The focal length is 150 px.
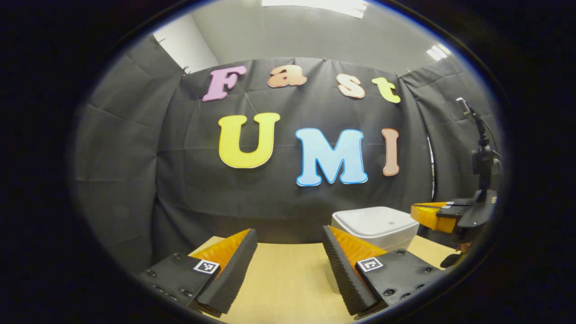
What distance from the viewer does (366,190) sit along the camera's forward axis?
0.730m

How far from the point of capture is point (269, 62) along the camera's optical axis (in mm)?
784

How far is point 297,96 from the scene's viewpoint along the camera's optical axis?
75.8 centimetres

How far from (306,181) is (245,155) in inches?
13.99

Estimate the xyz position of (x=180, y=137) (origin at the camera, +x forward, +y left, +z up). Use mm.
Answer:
(744, 708, 217)

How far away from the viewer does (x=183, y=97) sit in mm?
767

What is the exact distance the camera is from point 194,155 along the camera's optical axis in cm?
73.8

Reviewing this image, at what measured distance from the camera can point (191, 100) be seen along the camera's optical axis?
2.506 feet

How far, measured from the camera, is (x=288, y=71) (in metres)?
0.781

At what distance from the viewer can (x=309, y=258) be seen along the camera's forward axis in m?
0.538

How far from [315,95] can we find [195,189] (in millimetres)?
960

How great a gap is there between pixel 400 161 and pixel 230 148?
106.4cm

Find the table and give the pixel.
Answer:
(288, 278)

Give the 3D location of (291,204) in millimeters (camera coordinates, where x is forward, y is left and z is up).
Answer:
(729, -22, -227)

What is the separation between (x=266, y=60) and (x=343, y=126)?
792 mm
